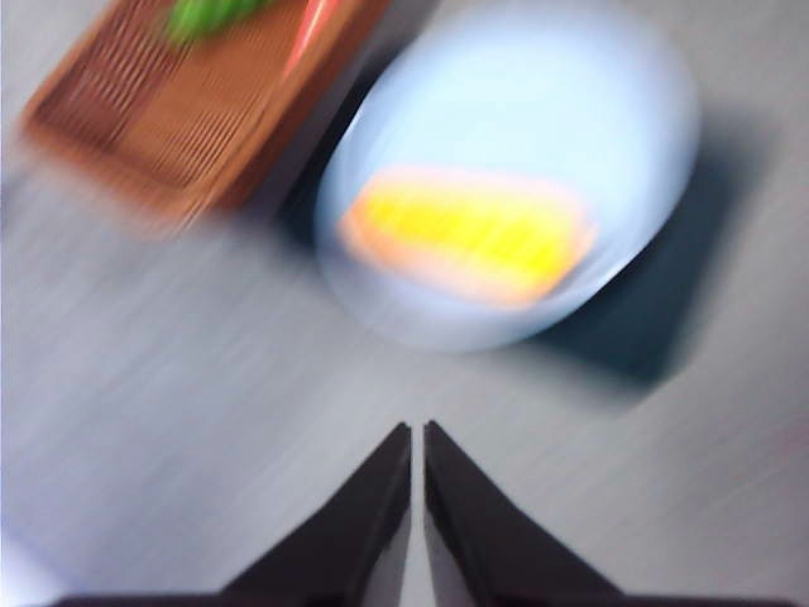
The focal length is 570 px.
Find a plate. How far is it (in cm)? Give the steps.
Position in the image: (607, 114)
Edges: (351, 311), (652, 29)
Apparent size = √((652 − 351)² + (311 − 29)²) = 412 px
Actual size ≈ 27.5 cm
Depth = focal length × actual size ÷ apparent size = 570 × 27.5 ÷ 412 = 38.0 cm
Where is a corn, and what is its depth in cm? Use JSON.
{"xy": [468, 234], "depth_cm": 30.8}
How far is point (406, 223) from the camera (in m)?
0.322
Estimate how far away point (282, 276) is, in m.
0.381
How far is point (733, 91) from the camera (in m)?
0.354
